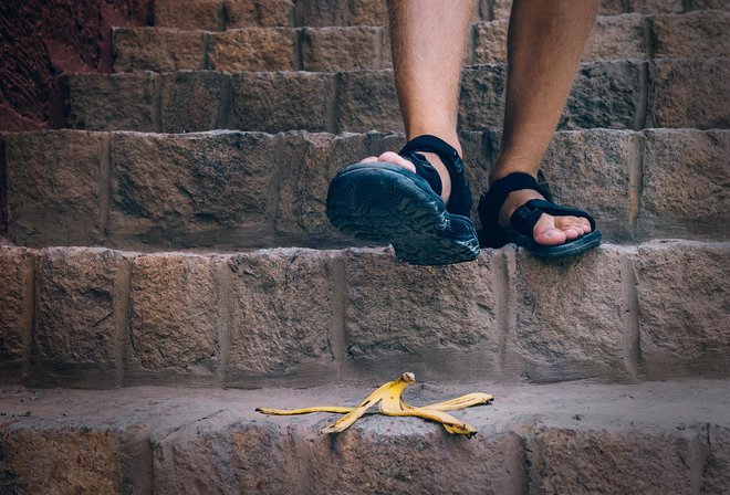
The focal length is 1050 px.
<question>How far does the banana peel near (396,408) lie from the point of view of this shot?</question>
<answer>It's about 125.1 cm away.</answer>
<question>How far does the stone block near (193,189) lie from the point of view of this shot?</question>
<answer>It's about 160.3 cm away.</answer>
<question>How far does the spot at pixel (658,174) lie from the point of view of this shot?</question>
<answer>It's about 152.6 cm away.</answer>
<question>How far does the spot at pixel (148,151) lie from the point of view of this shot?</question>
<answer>It's about 161.5 cm away.</answer>
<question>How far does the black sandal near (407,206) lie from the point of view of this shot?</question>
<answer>It's about 122.6 cm away.</answer>
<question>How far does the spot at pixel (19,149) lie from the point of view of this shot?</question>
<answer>It's about 159.9 cm away.</answer>
